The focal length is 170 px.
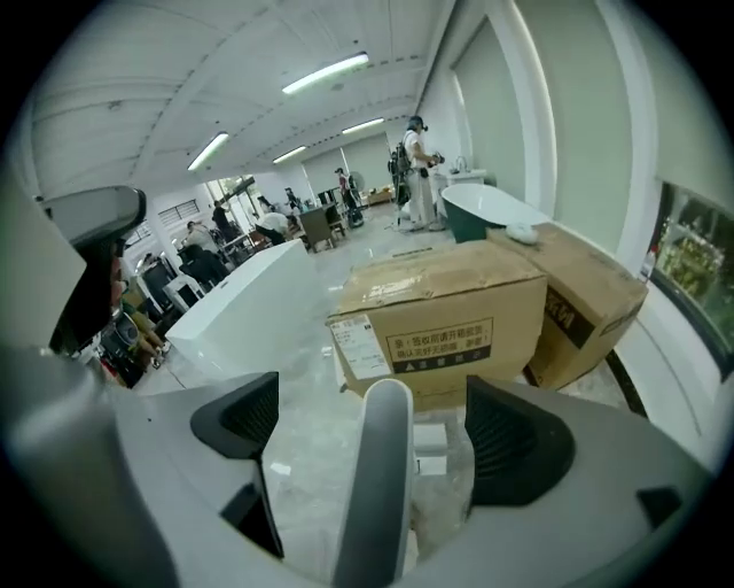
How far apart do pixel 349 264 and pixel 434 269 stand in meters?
1.939

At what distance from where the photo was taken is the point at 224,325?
882 millimetres

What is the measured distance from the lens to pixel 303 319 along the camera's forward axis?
5.263 feet

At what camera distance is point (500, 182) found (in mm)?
1583

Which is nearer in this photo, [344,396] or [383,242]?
[344,396]

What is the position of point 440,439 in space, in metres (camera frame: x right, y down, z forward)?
(0.294, 0.595, 0.551)

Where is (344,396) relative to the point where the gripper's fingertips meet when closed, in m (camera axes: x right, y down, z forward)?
(-0.131, 0.546, 0.804)

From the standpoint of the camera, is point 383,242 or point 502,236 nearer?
point 502,236

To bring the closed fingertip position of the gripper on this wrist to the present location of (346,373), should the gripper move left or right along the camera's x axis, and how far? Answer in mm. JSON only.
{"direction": "left", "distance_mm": 52}

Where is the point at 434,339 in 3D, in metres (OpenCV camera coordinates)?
(0.149, 0.105, 0.373)

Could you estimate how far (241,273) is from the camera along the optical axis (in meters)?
1.407

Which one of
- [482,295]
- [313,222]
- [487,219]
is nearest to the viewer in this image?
[482,295]

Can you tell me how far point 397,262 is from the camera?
0.528m

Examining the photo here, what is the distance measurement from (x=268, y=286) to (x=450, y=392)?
137.8cm

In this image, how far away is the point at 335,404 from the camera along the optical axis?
880mm

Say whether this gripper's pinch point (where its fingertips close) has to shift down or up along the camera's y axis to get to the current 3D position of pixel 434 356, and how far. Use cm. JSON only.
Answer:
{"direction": "down", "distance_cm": 10.0}

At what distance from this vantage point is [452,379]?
43.0cm

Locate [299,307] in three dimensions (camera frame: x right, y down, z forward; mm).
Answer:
(-657, 136, 1591)

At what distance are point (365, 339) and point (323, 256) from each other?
2.626 m

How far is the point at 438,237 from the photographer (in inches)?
89.34

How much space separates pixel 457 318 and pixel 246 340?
125.6cm

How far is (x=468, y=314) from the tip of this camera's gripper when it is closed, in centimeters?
32.4

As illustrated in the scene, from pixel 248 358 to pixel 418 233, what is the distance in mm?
2620

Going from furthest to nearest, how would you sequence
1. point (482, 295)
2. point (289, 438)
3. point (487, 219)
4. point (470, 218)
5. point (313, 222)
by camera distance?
point (313, 222) → point (470, 218) → point (487, 219) → point (289, 438) → point (482, 295)

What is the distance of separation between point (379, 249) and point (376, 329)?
216.2 cm

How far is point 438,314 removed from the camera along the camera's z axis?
35.2 cm

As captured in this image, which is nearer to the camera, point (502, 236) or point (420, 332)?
point (420, 332)
